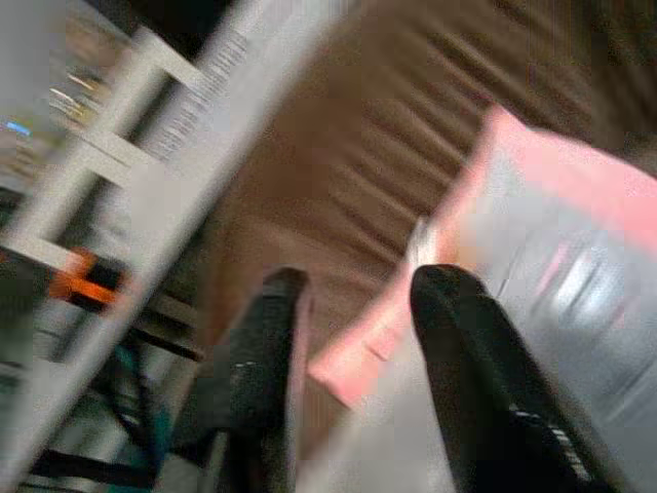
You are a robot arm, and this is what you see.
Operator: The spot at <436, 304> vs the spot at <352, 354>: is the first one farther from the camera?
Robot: No.
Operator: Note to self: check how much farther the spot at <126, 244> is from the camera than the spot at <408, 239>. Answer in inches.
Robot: 13.8
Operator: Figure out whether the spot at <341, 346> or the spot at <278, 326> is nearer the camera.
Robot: spot at <278, 326>
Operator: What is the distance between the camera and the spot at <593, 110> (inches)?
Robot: 20.4
